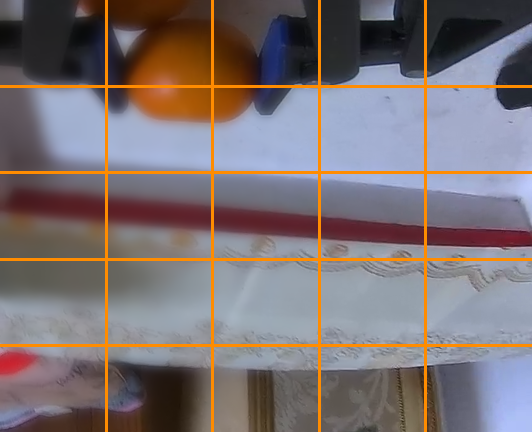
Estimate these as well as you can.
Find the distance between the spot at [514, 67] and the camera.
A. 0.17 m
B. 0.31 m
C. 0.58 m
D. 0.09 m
A
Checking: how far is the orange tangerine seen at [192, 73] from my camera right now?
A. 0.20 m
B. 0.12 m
B
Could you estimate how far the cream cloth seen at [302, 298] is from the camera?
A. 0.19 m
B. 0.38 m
B
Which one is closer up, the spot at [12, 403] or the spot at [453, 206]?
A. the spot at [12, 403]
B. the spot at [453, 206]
B
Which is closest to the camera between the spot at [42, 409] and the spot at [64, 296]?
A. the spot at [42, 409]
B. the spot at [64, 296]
B
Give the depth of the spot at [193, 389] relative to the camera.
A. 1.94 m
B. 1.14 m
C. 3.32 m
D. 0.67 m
B
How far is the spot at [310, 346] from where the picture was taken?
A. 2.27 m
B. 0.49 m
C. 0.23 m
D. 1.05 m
B
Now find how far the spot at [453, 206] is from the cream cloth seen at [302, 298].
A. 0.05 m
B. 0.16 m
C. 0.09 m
B
